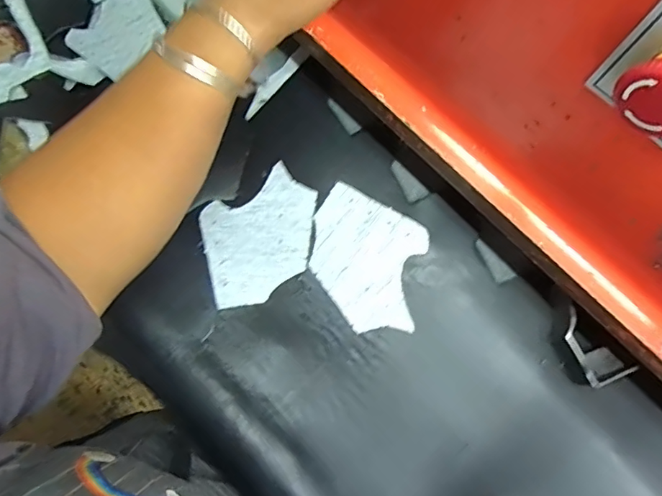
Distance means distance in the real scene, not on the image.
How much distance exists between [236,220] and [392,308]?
0.162 m

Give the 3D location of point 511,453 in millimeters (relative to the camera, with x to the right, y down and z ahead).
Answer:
(150, 173, 430)

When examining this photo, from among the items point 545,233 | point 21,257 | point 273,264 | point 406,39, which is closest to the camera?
point 21,257

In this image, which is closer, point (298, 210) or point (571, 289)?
point (571, 289)

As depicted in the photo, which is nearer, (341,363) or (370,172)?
(341,363)

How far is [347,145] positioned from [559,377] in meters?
0.278

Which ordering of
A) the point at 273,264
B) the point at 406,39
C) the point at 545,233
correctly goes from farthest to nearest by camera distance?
the point at 406,39 > the point at 273,264 > the point at 545,233

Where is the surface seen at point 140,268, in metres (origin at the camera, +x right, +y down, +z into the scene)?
(-0.131, 0.014, 0.336)

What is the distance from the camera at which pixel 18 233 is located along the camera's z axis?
26.5cm

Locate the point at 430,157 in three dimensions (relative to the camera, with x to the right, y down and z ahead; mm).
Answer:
(82, -75, 422)

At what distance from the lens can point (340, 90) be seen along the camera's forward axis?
49.0 centimetres

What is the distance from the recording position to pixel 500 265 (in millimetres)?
461

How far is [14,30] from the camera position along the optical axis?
50.9 centimetres

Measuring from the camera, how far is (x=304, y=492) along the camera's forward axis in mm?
383

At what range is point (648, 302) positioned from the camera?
0.393 m

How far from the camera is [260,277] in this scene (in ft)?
1.448

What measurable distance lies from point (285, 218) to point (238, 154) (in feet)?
0.262

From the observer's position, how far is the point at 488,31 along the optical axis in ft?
1.689

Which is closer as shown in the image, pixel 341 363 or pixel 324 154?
pixel 341 363

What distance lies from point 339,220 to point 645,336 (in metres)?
0.253

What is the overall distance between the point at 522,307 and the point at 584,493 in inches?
6.23

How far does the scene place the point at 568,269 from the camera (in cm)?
39.2

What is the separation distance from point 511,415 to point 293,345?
193 mm
